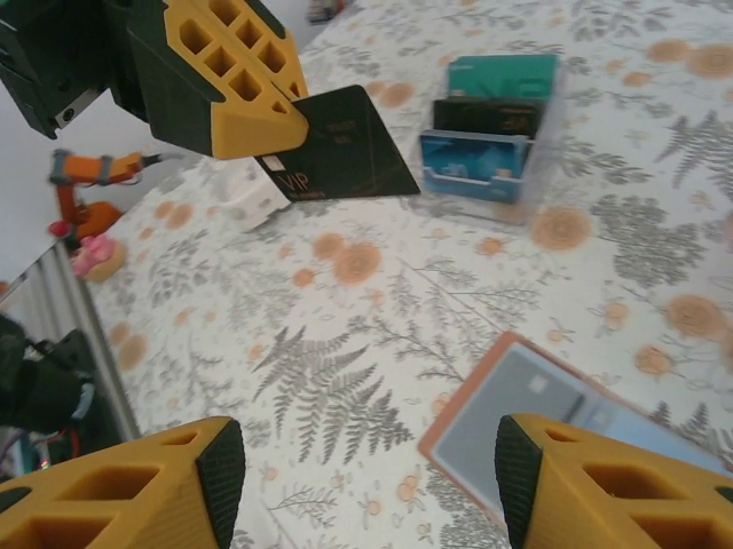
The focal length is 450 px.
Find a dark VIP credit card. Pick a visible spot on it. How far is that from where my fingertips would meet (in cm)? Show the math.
Where the fingertips would meet: pixel (370, 437), depth ≈ 9.4 cm
Dark VIP credit card: pixel (349, 159), depth ≈ 19.2 cm
Ahead = object depth - fingertip depth = 19.2 - 9.4 = 9.8 cm
Right of the fingertips ≈ -0.8 cm
Down from the fingertips ≈ -8.3 cm
Distance = sqrt(ahead^2 + right^2 + down^2) = sqrt(9.8^2 + (-0.8)^2 + (-8.3)^2) = 12.9 cm
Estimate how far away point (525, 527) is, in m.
0.08
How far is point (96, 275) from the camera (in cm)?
56.2
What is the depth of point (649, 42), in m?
0.40
